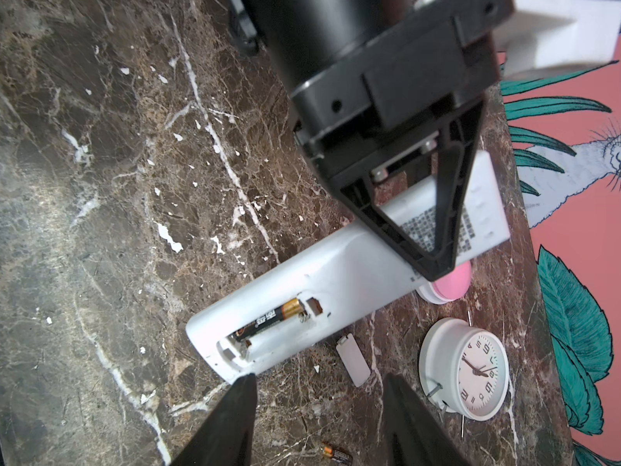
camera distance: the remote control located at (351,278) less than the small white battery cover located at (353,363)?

Yes.

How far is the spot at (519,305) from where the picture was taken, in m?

0.432 metres.

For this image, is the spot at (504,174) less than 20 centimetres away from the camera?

No.

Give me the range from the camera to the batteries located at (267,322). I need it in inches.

5.7 inches.

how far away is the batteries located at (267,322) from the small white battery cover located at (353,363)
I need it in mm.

198 millimetres.

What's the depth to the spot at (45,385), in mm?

209 millimetres.

